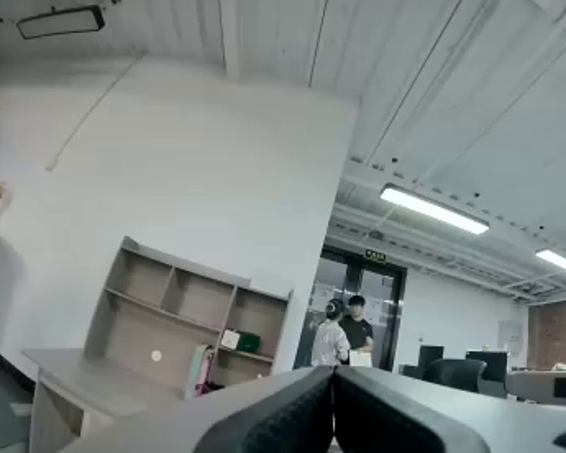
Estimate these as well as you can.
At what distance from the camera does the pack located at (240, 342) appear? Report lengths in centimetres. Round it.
97cm

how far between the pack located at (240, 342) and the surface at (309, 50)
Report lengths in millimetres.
1920mm

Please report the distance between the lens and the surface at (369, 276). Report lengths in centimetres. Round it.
404cm

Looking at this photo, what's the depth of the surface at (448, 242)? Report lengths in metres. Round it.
2.93m

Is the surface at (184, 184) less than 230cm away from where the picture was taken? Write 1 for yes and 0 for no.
1

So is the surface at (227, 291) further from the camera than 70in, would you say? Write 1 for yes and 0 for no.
0

